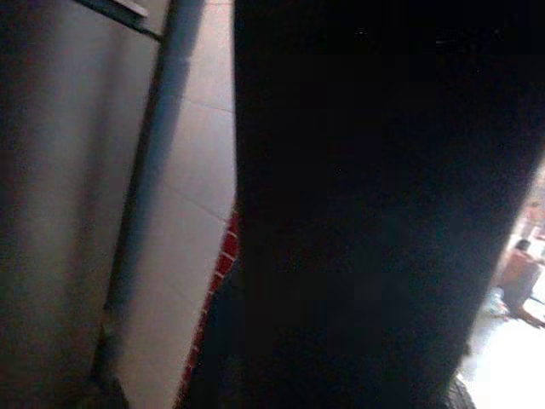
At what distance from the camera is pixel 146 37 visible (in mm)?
718

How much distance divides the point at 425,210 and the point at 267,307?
0.103 feet

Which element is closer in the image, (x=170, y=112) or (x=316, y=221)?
(x=316, y=221)

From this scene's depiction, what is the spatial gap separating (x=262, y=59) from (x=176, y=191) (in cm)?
81.1

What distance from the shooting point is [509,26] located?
5.5 cm

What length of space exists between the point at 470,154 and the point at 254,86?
40 mm

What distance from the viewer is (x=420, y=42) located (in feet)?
0.187

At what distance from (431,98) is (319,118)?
19mm

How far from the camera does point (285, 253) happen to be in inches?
2.37

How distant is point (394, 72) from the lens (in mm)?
58

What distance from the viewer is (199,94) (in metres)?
0.795

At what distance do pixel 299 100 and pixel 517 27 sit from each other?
0.036 m

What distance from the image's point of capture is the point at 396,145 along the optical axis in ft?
0.188

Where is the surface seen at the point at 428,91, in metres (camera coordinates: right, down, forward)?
(0.026, -0.018, 0.057)

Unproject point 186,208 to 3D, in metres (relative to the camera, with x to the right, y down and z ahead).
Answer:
(-0.202, 0.019, 0.811)

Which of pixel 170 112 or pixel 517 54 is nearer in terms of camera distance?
pixel 517 54

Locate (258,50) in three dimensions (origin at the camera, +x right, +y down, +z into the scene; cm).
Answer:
(-0.2, -2.6, 5.9)

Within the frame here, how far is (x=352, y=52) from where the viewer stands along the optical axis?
0.187ft

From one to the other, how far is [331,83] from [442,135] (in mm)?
21

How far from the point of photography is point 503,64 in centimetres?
5.6
